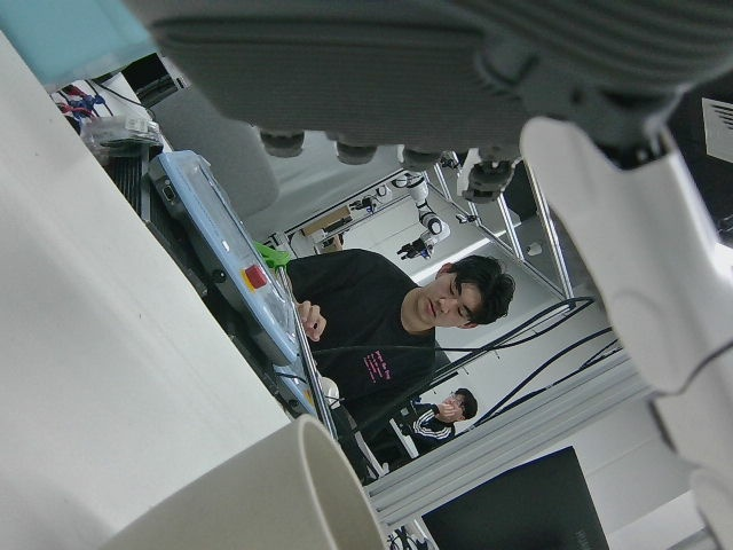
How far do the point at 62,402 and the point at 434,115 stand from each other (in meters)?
0.206

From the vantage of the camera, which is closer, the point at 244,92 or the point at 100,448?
the point at 244,92

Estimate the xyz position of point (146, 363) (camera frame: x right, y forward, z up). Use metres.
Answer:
(-0.127, 0.303, -0.052)

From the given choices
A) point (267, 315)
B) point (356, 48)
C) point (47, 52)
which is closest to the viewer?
point (356, 48)

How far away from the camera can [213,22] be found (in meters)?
0.074

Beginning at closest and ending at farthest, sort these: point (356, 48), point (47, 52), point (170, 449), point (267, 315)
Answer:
1. point (356, 48)
2. point (170, 449)
3. point (47, 52)
4. point (267, 315)

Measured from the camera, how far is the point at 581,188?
7.5 cm

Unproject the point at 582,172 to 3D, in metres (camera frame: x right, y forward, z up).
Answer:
(0.030, 0.074, 0.014)

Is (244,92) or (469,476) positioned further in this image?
(469,476)

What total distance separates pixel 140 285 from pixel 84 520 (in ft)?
0.597

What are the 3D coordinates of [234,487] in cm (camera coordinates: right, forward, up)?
(-3.9, 15.4, -6.3)

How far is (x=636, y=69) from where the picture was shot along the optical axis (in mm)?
61

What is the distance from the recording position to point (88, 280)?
0.291m

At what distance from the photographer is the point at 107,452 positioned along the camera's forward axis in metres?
0.229

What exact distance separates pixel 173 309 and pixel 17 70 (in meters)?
0.186

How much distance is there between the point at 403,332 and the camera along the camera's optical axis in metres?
1.606

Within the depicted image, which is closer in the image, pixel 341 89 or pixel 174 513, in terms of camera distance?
pixel 341 89

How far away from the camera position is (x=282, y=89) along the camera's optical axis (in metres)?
0.085

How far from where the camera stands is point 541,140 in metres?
0.077

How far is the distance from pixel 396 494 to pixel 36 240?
0.537 metres

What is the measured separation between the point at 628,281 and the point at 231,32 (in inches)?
2.64

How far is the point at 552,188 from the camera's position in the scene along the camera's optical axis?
80 mm

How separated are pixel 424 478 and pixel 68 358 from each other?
1.715ft
